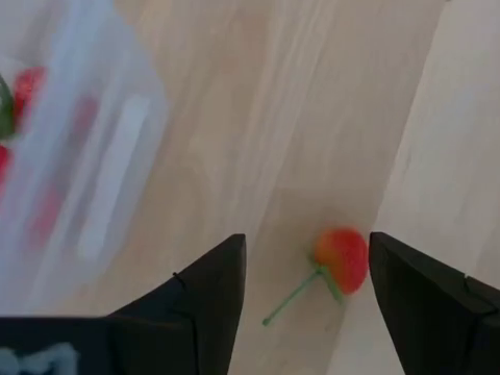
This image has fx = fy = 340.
Would the tool's pointing direction hit within 1.6 cm of the green stem at <293, 295>? Return a boolean.
Answer: false
